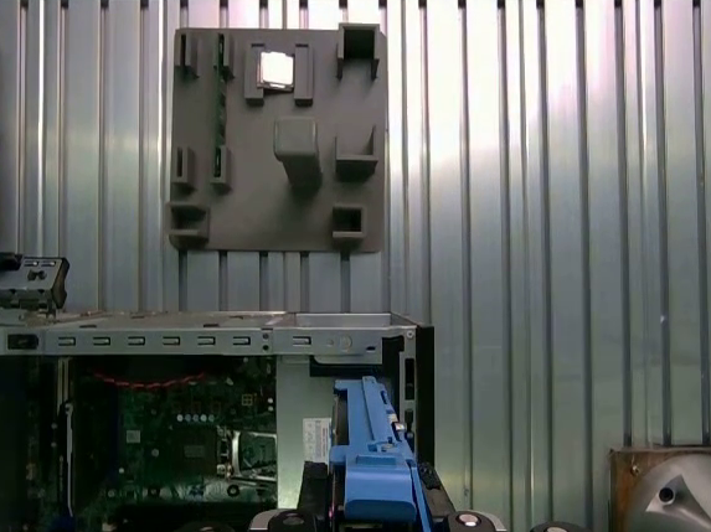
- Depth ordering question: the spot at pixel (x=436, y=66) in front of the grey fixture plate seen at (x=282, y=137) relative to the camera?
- no
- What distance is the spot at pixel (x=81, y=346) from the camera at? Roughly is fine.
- 0.30 metres
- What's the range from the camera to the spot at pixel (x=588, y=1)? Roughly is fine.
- 0.50 metres
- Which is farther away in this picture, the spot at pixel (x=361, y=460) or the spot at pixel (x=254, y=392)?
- the spot at pixel (x=254, y=392)
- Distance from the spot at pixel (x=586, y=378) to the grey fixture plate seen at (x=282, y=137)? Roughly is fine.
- 0.37 metres
